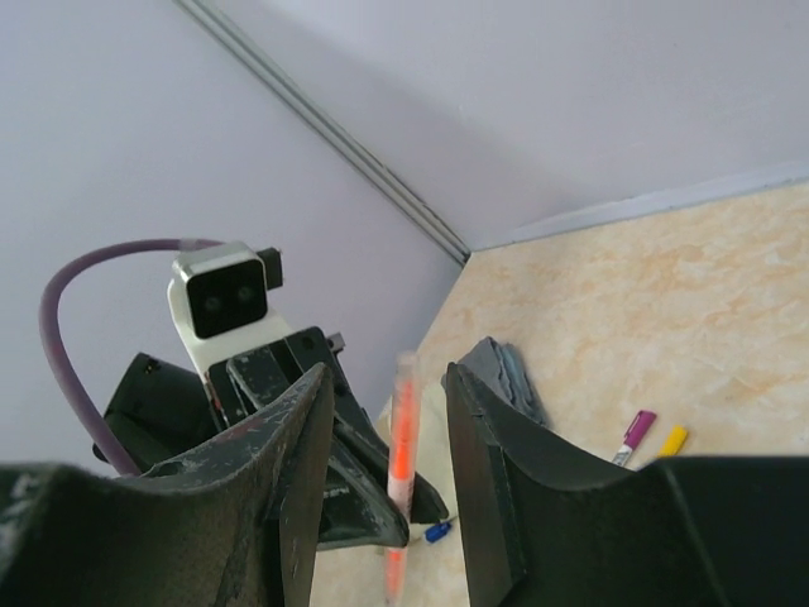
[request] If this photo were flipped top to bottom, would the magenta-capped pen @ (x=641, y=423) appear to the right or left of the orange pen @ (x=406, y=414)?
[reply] Right.
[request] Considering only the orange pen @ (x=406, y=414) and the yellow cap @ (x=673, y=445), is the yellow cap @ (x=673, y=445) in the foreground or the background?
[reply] The background.
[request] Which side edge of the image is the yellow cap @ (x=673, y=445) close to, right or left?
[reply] Right.
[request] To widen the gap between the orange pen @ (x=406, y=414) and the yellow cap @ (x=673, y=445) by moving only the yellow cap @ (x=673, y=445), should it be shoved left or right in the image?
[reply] Right.
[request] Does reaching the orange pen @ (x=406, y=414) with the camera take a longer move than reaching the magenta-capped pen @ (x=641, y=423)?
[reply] No.
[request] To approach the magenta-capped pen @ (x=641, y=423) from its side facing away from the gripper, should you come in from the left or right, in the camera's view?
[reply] Right.
